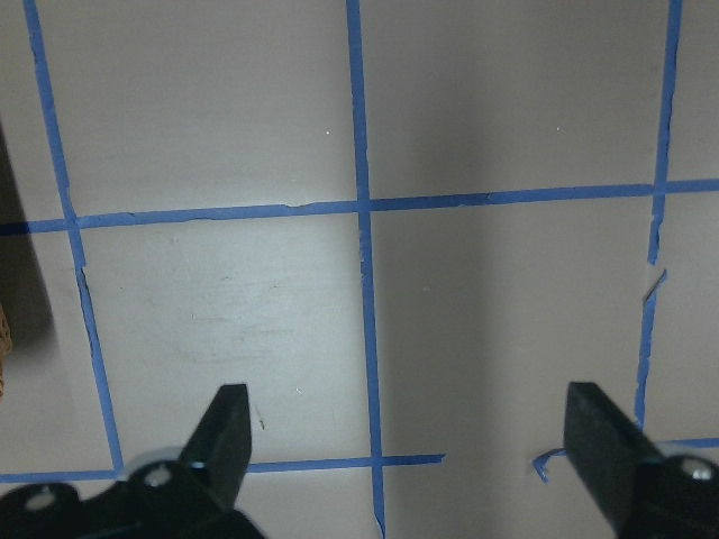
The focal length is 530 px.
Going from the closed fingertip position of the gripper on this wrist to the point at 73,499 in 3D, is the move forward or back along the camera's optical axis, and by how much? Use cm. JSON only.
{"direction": "back", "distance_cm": 6.4}

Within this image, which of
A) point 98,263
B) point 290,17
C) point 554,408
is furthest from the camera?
point 554,408

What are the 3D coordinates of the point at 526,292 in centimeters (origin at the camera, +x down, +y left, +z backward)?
(2.1, -13.2, -43.9)

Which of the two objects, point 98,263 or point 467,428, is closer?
point 98,263

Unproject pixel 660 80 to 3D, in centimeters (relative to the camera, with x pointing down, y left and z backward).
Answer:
(-14.2, -22.1, -39.7)

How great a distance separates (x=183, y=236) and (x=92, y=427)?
20.0 cm

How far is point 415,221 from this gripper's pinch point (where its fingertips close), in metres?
0.28

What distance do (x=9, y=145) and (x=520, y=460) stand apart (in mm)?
505

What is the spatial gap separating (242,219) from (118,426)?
0.22 meters

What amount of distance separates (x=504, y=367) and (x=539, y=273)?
0.289 feet

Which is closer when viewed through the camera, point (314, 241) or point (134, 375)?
point (314, 241)

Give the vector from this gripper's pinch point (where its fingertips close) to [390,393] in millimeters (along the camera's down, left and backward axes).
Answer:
(72, -8, -304)

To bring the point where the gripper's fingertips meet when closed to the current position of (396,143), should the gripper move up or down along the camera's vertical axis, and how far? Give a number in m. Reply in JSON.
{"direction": "up", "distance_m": 0.135}

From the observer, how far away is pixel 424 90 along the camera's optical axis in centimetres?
39.9

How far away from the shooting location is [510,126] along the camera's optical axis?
40.5 centimetres

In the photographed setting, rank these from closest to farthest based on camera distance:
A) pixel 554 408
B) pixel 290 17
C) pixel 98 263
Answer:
1. pixel 290 17
2. pixel 98 263
3. pixel 554 408

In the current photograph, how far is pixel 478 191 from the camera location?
0.42 m

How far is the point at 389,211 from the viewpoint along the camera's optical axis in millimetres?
422

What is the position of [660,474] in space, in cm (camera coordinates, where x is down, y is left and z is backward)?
(4.0, -5.6, -10.1)

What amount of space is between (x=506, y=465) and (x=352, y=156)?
0.31 metres

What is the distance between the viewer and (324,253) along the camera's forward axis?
43.1cm

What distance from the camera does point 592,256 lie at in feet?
1.41

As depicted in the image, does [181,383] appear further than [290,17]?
Yes

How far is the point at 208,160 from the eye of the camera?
0.41 metres

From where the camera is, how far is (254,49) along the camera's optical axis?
0.39 meters

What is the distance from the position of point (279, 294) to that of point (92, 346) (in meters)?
0.17

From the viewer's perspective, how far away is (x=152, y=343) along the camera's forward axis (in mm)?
451
